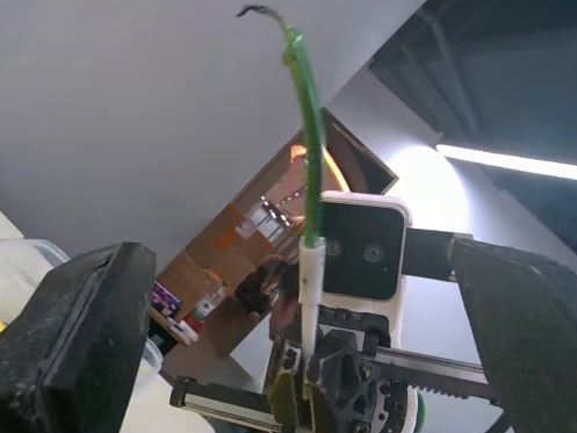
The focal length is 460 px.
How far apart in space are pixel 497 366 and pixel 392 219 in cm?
10.9

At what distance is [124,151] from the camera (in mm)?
834

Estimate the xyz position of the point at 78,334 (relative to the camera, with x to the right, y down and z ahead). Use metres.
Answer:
(-0.029, 0.016, 0.062)

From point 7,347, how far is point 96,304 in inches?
0.51

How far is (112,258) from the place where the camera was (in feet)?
0.260

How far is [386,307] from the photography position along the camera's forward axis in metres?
0.196

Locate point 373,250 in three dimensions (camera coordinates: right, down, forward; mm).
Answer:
(35, 14, 196)

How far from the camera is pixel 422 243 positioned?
0.202 m

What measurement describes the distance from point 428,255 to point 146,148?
74.3 centimetres

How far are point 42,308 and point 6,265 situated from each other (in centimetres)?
43.9

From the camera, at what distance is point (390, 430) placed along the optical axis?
0.537ft

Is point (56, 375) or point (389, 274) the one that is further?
point (389, 274)

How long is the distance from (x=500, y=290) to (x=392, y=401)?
9.6 cm

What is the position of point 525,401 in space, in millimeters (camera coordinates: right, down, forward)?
(40, 31, 80)

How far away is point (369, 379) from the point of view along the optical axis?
15.3cm

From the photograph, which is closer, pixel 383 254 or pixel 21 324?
pixel 21 324

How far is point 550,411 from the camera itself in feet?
0.239

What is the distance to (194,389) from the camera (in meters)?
0.184

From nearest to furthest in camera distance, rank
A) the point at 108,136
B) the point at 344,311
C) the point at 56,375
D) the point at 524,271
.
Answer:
the point at 56,375
the point at 524,271
the point at 344,311
the point at 108,136

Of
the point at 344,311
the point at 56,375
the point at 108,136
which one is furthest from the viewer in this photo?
the point at 108,136

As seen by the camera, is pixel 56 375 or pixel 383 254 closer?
pixel 56 375

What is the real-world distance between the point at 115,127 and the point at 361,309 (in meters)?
0.731

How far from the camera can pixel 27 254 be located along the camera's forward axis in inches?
18.43
